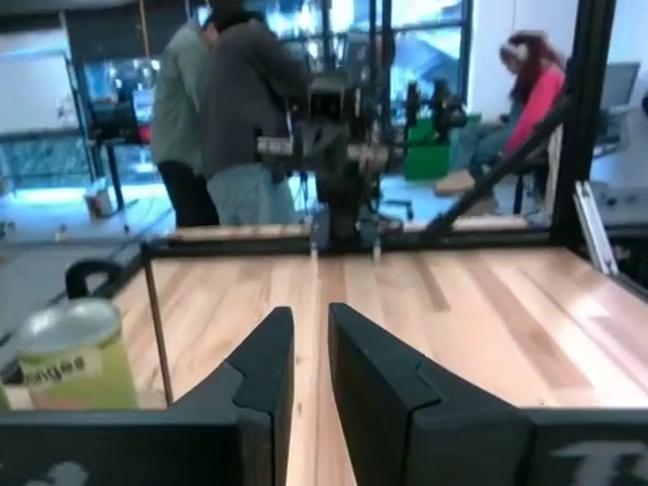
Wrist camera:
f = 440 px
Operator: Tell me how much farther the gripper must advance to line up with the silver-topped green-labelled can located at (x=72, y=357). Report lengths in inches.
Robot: 5.0 in
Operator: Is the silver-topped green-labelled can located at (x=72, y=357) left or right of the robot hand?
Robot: left
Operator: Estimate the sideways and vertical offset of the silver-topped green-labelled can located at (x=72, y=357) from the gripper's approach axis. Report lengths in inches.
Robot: 5.0 in to the left, 3.7 in down
